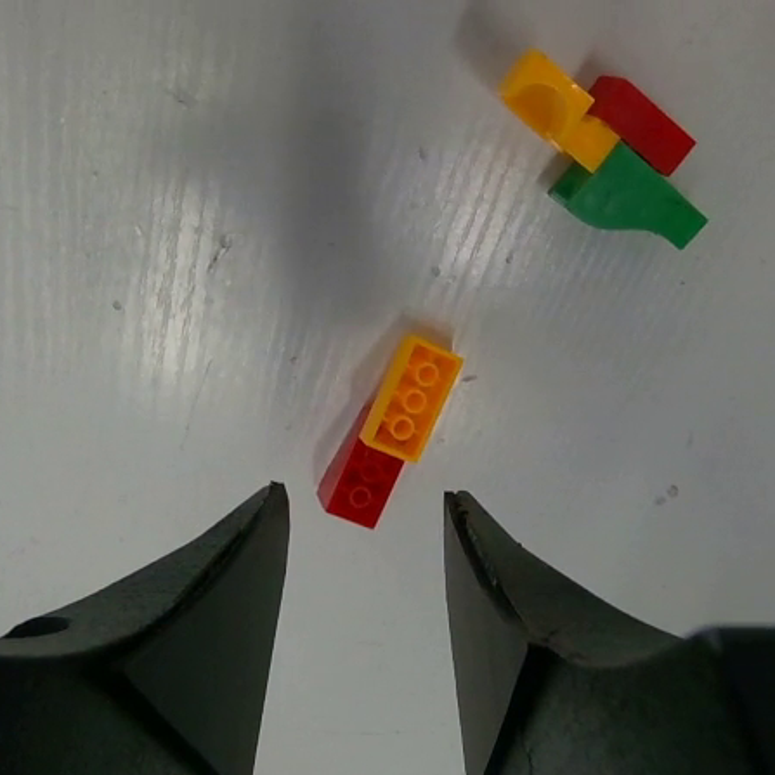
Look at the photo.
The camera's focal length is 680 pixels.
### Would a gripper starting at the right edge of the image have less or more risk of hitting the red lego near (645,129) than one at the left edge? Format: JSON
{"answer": "more"}

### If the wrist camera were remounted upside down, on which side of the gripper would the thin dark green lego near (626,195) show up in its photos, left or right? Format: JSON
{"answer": "left"}

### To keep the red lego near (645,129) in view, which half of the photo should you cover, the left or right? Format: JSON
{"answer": "left"}

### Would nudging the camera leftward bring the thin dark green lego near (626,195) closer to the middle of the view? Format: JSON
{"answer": "no"}

